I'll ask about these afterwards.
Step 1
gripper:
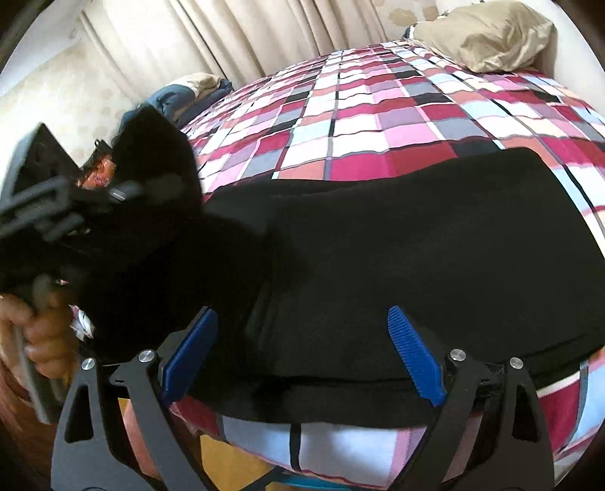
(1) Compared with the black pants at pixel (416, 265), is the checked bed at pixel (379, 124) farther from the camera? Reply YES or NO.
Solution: YES
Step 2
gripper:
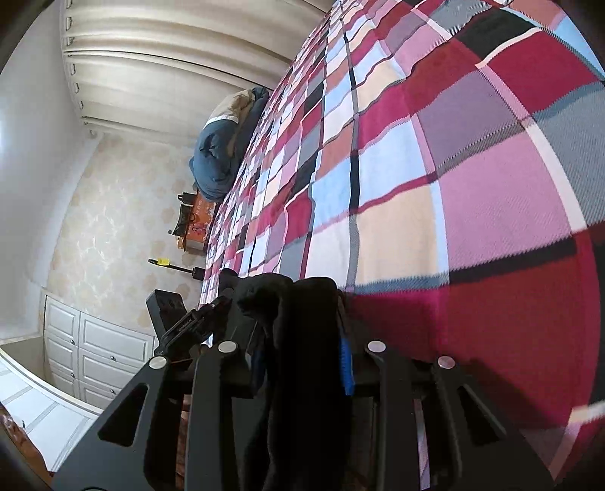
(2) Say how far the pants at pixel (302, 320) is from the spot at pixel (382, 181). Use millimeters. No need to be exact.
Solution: 115 mm
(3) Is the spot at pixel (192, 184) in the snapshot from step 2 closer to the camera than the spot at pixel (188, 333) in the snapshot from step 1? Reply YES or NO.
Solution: NO
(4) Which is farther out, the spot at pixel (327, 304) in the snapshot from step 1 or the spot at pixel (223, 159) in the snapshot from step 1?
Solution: The spot at pixel (223, 159) in the snapshot from step 1
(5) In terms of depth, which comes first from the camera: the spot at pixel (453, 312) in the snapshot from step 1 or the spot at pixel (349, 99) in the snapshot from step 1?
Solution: The spot at pixel (453, 312) in the snapshot from step 1
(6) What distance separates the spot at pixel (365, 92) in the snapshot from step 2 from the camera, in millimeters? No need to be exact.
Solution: 213 mm
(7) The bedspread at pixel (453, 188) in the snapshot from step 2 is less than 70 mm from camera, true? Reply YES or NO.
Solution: NO
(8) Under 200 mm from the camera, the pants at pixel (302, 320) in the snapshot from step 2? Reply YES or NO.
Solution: YES
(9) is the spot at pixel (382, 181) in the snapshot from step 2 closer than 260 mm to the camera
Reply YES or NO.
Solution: YES
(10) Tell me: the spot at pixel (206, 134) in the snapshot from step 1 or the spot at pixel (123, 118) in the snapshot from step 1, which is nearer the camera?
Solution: The spot at pixel (206, 134) in the snapshot from step 1
